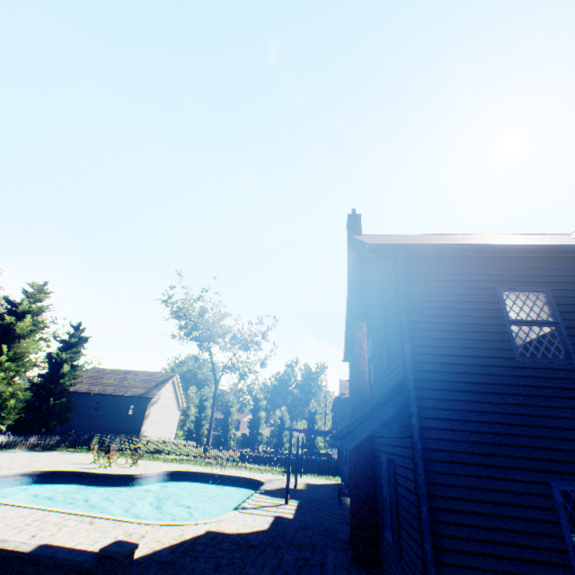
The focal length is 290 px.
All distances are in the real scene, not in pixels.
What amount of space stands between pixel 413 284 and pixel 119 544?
7.33m

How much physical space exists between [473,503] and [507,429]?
135 cm

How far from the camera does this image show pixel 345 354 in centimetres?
1568

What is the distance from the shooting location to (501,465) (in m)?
4.77

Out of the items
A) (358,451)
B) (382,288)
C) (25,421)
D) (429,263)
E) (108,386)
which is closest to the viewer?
(429,263)

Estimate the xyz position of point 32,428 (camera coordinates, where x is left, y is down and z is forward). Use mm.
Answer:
(24516, 13533, 27672)

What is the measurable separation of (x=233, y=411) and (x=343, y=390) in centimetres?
4228

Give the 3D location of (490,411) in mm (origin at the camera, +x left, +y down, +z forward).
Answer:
(-3639, 2209, 5141)

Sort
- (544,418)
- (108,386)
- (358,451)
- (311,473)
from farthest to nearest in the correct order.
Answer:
(108,386) → (311,473) → (358,451) → (544,418)

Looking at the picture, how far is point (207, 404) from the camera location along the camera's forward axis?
189 ft

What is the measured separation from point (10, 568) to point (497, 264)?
10.8 metres

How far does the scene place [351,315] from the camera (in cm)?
1108

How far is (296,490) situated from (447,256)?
54.5 feet

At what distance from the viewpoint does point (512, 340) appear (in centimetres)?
564

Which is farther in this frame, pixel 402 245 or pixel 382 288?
pixel 382 288

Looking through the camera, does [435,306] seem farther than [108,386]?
No

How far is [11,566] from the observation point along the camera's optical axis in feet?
15.8

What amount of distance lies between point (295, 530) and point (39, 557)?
7588mm

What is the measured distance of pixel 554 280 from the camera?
6.11 m

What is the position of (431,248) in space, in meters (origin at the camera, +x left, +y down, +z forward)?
(-3.17, -0.86, 6.32)

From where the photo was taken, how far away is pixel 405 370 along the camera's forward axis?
561cm

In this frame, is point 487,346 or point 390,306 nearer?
point 487,346

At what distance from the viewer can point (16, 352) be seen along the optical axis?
979 inches
